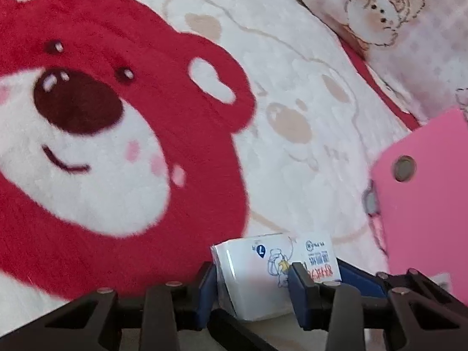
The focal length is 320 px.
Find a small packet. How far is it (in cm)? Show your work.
Position in the image: (252, 267)
Edges: (271, 234), (283, 314)
Size in the image = √((283 - 271)² + (314 - 234)²) = 81 px
Physical size ≈ 4.1 cm
Depth = focal length × physical size / size in the image = 320 × 4.1 / 81 = 16.2 cm
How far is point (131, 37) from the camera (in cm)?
18.2
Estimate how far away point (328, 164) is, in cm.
26.0
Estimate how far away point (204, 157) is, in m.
0.18
